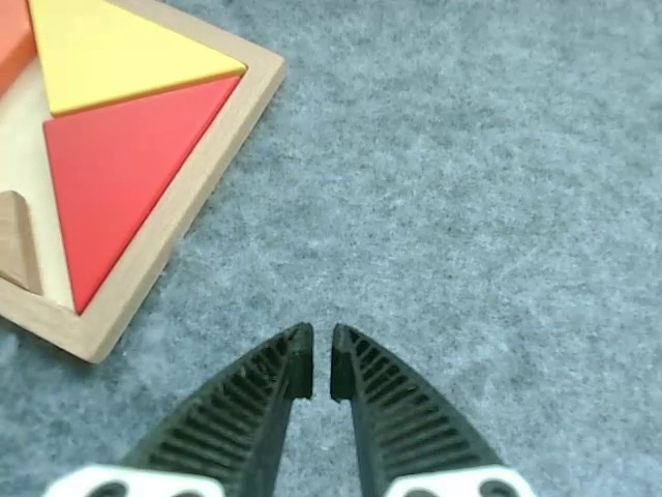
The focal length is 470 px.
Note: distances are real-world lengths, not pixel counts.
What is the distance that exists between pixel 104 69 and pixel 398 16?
4.49 inches

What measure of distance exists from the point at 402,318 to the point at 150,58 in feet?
0.42

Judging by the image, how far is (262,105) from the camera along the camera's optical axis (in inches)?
6.58

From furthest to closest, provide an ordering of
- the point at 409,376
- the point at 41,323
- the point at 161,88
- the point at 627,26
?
the point at 627,26 > the point at 161,88 > the point at 41,323 > the point at 409,376

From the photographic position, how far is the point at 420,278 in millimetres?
158

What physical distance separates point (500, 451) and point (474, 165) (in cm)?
9.7

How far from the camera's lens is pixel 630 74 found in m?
0.19

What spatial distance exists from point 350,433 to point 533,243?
89 millimetres

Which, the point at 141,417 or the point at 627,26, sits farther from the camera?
the point at 627,26

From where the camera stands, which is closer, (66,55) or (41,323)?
(41,323)

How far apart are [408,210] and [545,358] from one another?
0.218ft

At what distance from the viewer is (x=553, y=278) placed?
0.16 m

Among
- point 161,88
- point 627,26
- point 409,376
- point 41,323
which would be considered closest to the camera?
point 409,376

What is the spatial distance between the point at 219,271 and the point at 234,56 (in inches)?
3.10

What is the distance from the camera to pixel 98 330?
13.8 centimetres

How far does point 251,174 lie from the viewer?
0.544 feet

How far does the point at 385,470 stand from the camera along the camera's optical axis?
0.08 m

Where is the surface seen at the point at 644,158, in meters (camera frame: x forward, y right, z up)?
(0.177, 0.114, 0.034)

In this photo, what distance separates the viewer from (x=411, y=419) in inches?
3.53

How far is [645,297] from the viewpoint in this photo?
16.0cm

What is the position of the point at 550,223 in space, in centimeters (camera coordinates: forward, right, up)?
(16.7, 7.4, 0.9)

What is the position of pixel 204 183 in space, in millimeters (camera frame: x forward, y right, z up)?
(154, -46, 21)

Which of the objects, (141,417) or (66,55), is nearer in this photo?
(141,417)
